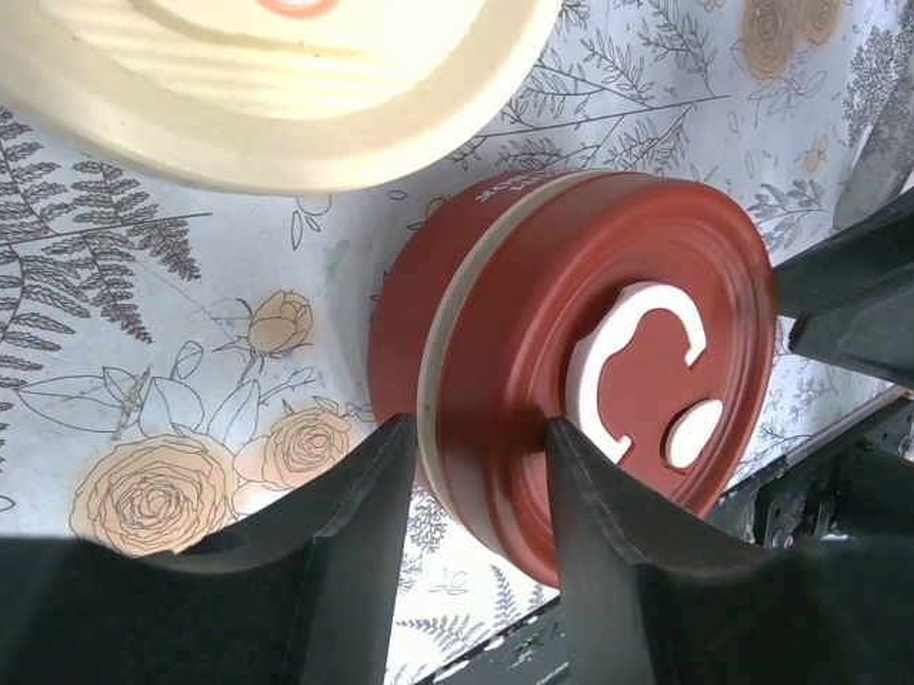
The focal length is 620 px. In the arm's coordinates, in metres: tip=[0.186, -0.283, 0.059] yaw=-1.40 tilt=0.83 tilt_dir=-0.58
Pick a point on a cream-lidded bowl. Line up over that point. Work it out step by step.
Cream-lidded bowl: pixel (249, 96)
Going straight down, the gripper lands at: (481, 426)
Offset right in the image ≈ -0.050 m
Offset up in the image ≈ 0.071 m
Image right, in the arm's axes = (cos(yaw), sin(yaw)) = (cos(-1.40), sin(-1.40)) = (0.170, -0.985)
Image up, in the arm's axes = (-sin(yaw), cos(yaw)) = (0.985, 0.170)
Move = offset right × image right + offset up × image up = -0.050 × (0.170, -0.985) + 0.071 × (0.985, 0.170) = (0.061, 0.061) m
New position = tip + move = (0.186, -0.283) + (0.061, 0.061) = (0.247, -0.222) m
Length of the move = √(0.061² + 0.061²) = 0.086 m
Already lined up (within 0.02 m)? 0.086 ≥ 0.02, so no
